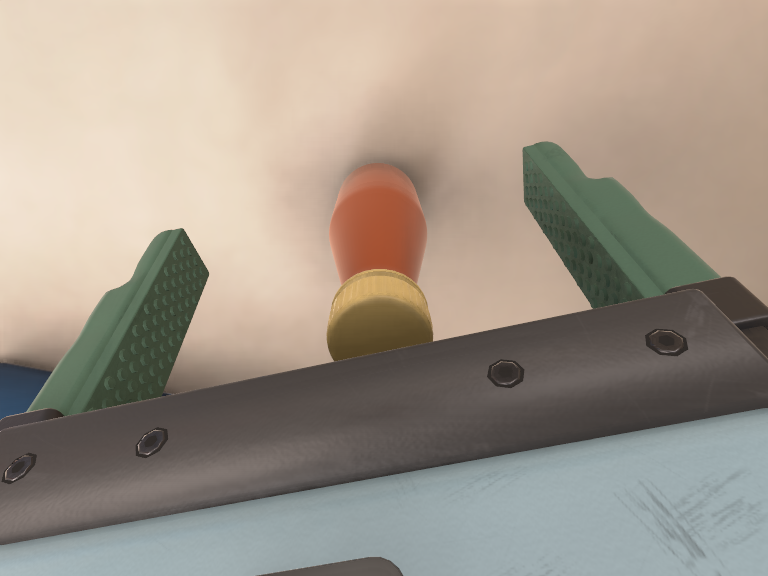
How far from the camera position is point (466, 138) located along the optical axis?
0.198m

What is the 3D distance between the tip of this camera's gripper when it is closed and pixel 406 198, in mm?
19

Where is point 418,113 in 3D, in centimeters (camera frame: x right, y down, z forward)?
(1.5, -7.4, 19.3)

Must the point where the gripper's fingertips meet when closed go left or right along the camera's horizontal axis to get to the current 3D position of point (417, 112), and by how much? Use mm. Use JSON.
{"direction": "right", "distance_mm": 24}

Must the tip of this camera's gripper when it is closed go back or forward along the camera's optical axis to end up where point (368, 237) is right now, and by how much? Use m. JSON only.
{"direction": "back", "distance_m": 0.022}

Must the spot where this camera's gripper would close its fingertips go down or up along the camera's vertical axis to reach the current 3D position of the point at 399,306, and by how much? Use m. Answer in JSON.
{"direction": "down", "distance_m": 0.028}

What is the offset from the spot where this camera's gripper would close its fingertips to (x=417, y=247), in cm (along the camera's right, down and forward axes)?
(2.0, 1.2, -1.2)

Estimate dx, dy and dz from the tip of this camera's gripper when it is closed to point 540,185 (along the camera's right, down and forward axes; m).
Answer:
(0.054, -0.005, -0.021)

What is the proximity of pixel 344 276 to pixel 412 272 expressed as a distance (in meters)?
0.019

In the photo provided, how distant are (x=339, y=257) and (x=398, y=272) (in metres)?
0.033

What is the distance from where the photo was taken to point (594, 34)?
182 millimetres

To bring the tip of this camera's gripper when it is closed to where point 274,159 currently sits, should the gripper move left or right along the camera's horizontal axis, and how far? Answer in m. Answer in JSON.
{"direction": "left", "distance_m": 0.038}

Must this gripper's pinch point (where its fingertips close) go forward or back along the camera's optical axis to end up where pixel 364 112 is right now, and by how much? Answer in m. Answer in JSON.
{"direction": "forward", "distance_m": 0.041}

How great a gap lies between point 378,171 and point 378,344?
0.100 meters

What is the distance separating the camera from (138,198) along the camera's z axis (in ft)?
0.672

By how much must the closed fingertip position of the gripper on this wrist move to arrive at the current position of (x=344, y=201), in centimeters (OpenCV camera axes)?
(-0.4, -0.6, 0.7)

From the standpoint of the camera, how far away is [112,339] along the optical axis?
10.9 centimetres

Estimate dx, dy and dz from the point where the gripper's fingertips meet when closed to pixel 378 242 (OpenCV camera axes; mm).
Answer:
(8, 12, -25)

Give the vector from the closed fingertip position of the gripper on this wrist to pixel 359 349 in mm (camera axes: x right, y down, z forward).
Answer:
(4, 38, -50)

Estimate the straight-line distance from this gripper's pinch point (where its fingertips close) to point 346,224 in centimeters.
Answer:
0.9
